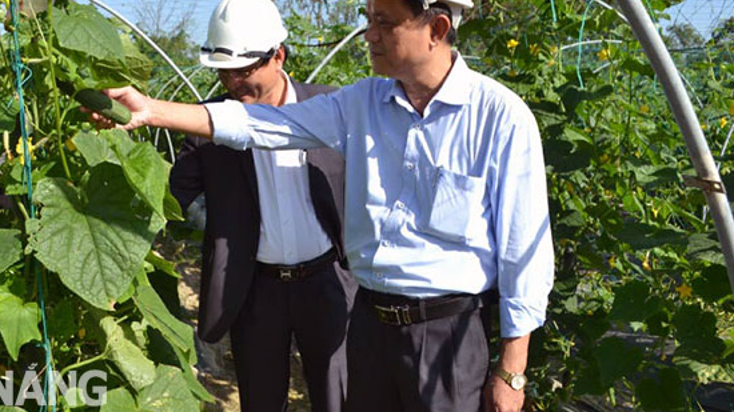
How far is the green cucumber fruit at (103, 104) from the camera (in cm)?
150.0
